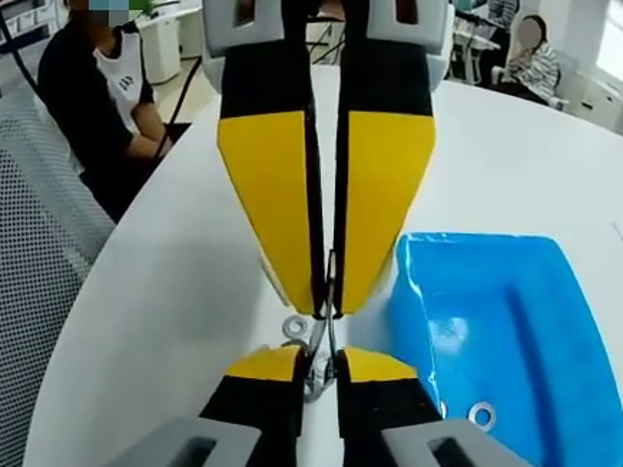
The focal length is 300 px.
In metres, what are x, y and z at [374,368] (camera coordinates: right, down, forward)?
(0.020, 0.045, 0.092)

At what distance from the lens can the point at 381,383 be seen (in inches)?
3.21

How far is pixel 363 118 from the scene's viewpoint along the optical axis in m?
0.064

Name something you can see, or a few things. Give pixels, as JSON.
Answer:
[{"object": "thin metal tweezers", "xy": [318, 348]}]

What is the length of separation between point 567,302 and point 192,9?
4252mm

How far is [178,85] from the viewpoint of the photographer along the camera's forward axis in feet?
8.768

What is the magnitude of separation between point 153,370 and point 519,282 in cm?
25.2

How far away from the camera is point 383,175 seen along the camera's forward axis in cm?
6.4

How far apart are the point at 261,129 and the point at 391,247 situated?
0.130ft

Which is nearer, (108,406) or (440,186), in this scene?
(108,406)

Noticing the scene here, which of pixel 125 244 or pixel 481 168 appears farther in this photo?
pixel 481 168

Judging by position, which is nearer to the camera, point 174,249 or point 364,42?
point 364,42

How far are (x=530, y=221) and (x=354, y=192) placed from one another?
28.5 centimetres

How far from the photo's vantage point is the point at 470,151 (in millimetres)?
343

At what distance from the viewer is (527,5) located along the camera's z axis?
2313mm

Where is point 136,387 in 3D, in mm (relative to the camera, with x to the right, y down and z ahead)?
(-104, 93, 141)

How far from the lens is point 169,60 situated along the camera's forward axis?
2695 mm

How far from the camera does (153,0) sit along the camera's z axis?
8.252 ft
